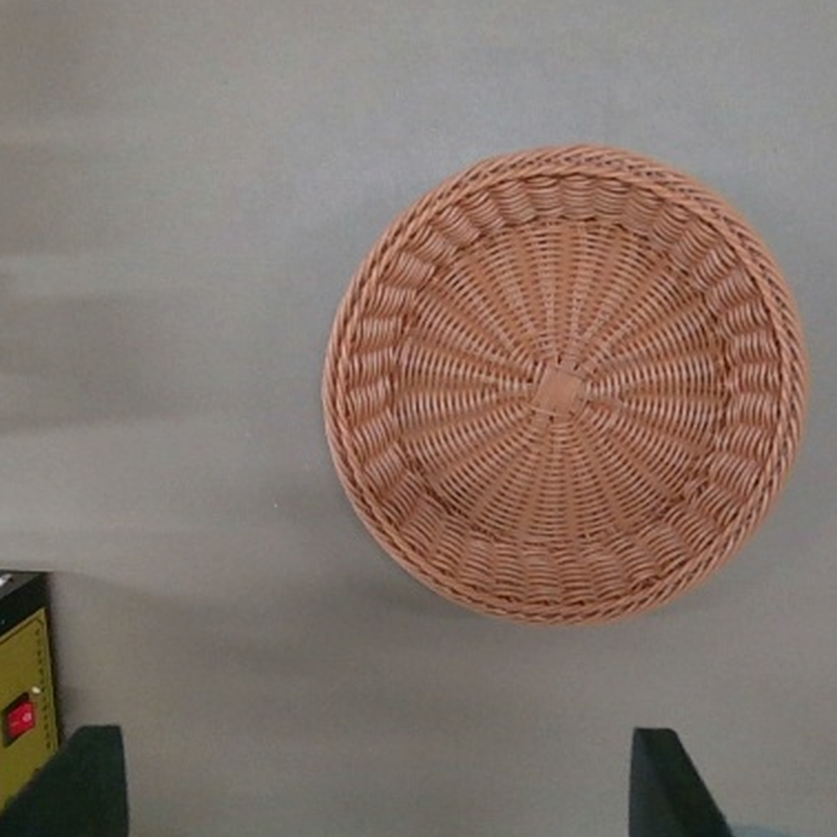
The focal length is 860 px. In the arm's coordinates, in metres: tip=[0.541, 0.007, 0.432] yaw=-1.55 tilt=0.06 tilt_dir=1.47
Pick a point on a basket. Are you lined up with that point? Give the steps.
Basket: at (565, 386)
Where the gripper would land: (465, 445)
Offset right in the image ~ 0.066 m
Offset up in the image ~ 0.039 m
Image right, in the arm's axes = (cos(yaw), sin(yaw)) = (cos(-1.55), sin(-1.55)) = (0.021, -1.000)
Image up, in the arm's axes = (-sin(yaw), cos(yaw)) = (1.000, 0.021)
Move = offset right * image right + offset up * image up = 0.066 * (0.021, -1.000) + 0.039 * (1.000, 0.021) = (0.040, -0.065) m
Goal = tip + move = (0.541, 0.007) + (0.040, -0.065) = (0.581, -0.058) m
Length of the move = sqrt(0.040**2 + (-0.065)**2) = 0.076 m
Lined up (within 0.02 m)? 0.076 >= 0.02, so no
